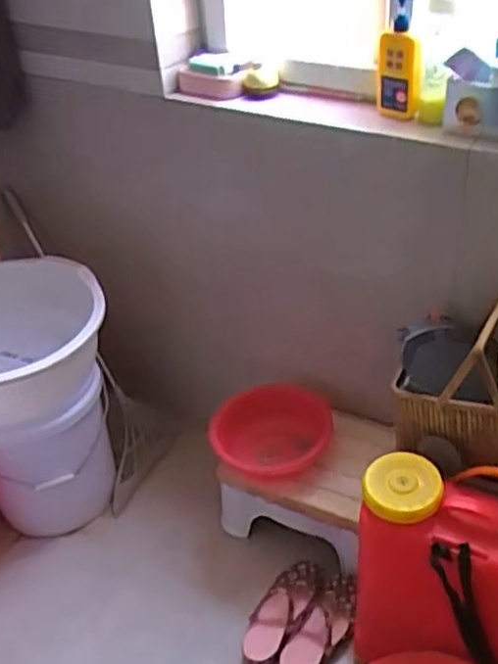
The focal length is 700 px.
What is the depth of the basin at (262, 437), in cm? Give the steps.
Edge pixels: (207, 431), (333, 431)
Real size ≈ 26.2 cm
Size in pixels = 333 - 207 = 126 px
Depth = focal length × real size / size in pixels = 700 × 26.2 / 126 = 145.6 cm
